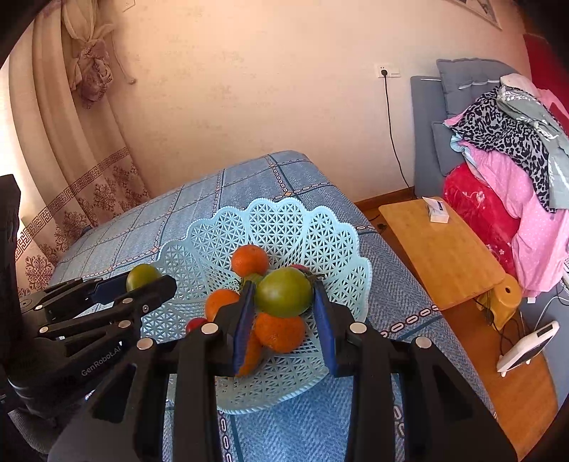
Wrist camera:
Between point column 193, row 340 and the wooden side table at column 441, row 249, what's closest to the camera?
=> Point column 193, row 340
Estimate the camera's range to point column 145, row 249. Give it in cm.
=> 35.2 centimetres
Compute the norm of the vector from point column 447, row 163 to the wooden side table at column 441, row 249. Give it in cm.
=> 66.2 centimetres
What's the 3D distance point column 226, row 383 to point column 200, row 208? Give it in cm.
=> 33.6 centimetres
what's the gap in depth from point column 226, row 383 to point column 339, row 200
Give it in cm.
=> 18.1 centimetres
